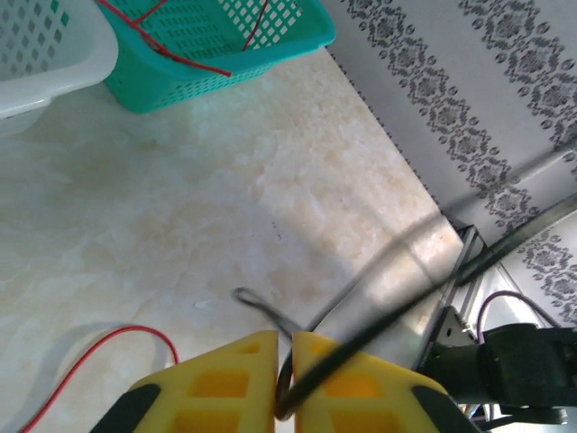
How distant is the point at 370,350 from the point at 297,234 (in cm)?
15.1

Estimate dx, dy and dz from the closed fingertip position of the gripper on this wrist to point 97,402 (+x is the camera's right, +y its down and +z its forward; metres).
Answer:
(-0.123, 0.086, 0.137)

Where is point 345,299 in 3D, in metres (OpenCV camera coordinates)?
(0.070, 0.090, 0.395)

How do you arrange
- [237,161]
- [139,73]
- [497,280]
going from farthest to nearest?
1. [497,280]
2. [237,161]
3. [139,73]

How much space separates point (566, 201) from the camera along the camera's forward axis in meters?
0.548

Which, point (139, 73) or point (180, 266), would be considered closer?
point (139, 73)

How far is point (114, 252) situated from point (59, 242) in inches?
1.48

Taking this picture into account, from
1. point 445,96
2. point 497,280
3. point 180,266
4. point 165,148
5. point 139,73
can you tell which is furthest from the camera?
point 497,280

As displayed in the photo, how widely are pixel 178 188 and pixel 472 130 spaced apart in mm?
494

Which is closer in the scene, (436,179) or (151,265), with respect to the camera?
(151,265)

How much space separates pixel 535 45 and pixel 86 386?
0.646 metres

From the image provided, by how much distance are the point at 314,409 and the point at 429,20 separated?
2.075ft

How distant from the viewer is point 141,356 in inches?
10.07

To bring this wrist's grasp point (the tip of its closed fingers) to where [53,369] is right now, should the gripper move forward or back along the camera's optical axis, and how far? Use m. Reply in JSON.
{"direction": "forward", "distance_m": 0.131}

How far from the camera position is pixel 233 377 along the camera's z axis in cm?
7.2

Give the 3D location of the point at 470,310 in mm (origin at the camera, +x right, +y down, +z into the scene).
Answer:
(286, 139, 537)

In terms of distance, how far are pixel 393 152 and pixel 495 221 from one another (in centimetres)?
22.9

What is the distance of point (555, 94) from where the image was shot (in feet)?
1.627

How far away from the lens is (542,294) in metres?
0.635

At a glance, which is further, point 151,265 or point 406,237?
point 406,237

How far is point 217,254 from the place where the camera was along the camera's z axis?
1.065 ft

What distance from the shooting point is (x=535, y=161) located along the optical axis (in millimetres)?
547

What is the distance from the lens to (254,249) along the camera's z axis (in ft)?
1.148

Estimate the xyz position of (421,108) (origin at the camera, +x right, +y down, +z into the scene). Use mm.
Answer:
(240, -191, 610)

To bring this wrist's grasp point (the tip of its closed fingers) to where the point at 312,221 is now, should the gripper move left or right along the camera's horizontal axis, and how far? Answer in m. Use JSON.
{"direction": "right", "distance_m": 0.034}

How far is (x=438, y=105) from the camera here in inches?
23.31

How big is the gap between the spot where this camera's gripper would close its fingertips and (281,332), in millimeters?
249
